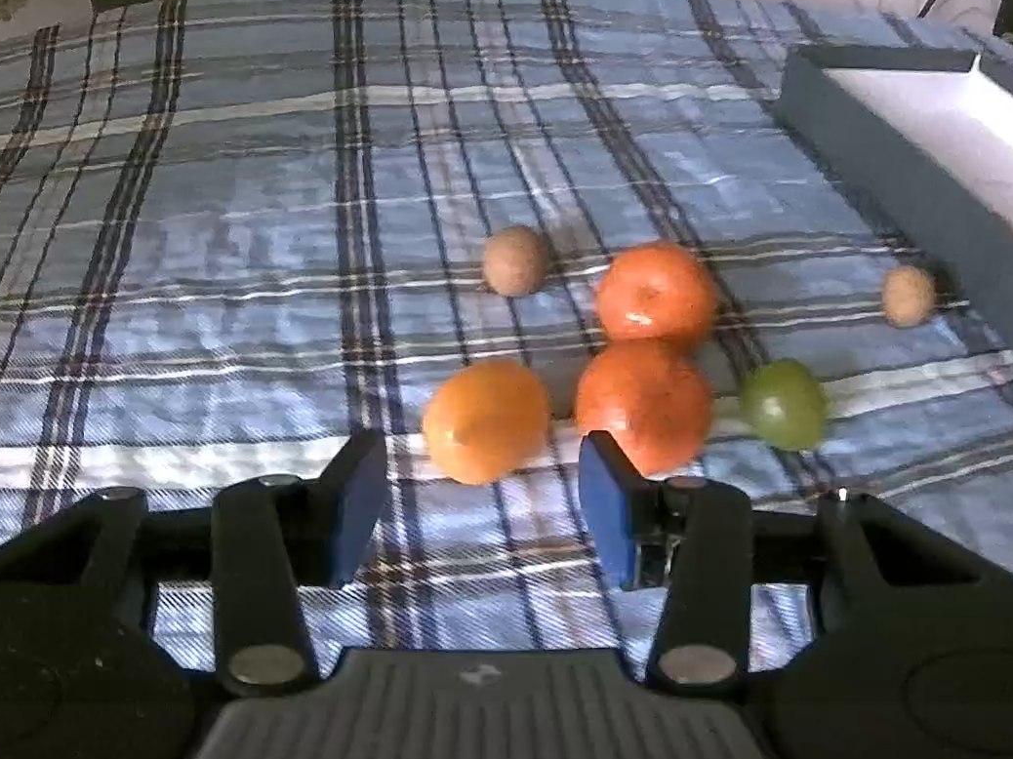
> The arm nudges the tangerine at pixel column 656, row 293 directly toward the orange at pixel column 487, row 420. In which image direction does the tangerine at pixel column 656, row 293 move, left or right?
Left.
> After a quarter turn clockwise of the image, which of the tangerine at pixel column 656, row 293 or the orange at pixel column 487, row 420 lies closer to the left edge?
The orange.
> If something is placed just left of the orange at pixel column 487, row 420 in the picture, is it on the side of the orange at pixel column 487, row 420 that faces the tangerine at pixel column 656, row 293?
No.
